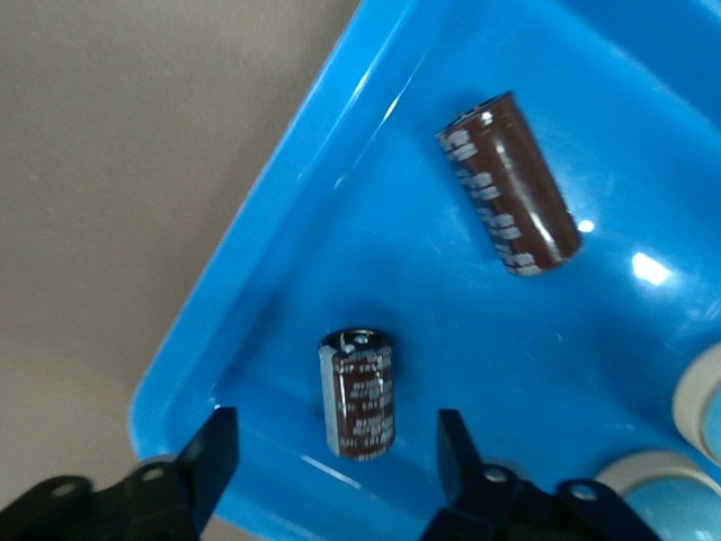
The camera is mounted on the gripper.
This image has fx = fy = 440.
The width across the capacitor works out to 1.1 in.
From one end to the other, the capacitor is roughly 2.1 in.
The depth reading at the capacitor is 6.6 in.
